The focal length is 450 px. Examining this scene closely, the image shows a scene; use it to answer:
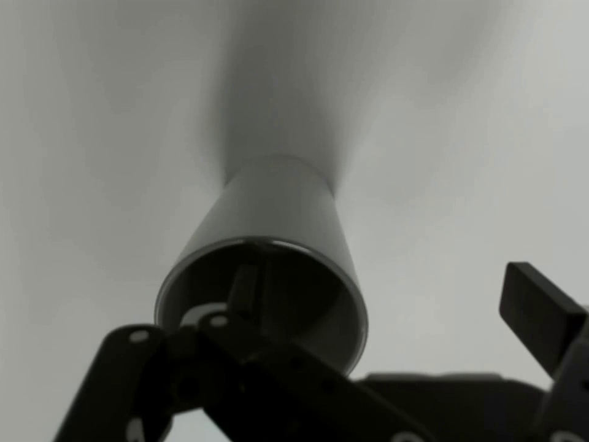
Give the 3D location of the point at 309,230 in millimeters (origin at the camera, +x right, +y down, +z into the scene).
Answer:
(6, 4, 177)

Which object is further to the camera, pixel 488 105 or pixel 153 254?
pixel 153 254

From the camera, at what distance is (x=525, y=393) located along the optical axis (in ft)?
0.299

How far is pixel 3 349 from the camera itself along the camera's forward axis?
35.3 cm

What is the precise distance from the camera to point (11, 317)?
1.112 feet

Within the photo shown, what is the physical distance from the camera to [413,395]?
91 mm

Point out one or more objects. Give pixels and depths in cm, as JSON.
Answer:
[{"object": "mug", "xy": [286, 202], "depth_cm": 19.9}]

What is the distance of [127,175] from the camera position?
28.7cm

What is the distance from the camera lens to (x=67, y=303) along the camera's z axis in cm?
33.2

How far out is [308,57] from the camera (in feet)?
0.828

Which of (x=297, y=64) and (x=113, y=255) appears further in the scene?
(x=113, y=255)

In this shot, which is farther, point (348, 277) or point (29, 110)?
point (29, 110)

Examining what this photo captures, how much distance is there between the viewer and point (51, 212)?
11.79 inches

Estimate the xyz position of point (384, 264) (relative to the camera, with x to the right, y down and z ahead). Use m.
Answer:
(0.063, 0.030, 0.310)

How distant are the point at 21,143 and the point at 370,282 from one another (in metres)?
0.243

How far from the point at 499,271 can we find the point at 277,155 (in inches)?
6.84

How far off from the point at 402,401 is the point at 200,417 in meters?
0.336

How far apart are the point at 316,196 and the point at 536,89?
145mm
